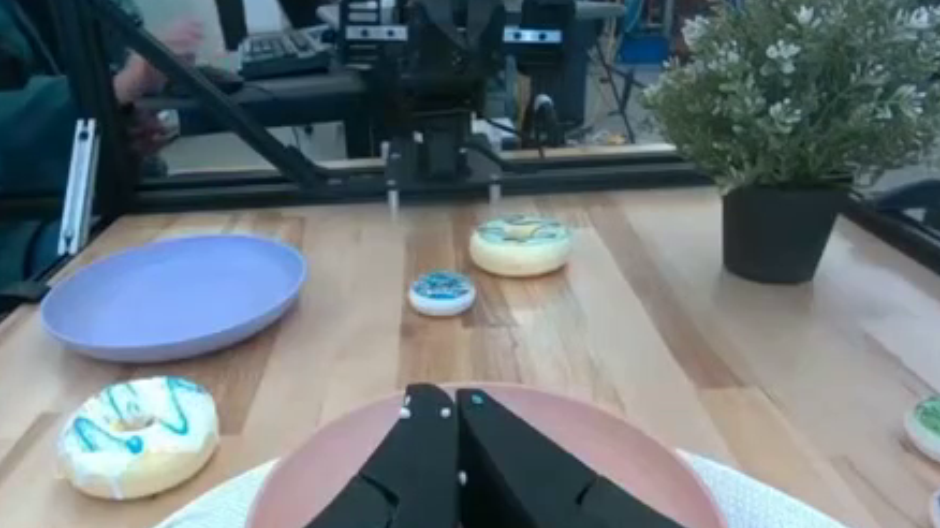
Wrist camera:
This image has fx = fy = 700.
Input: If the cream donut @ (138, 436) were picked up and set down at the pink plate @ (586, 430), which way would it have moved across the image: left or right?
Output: right
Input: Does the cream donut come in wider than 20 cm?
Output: no
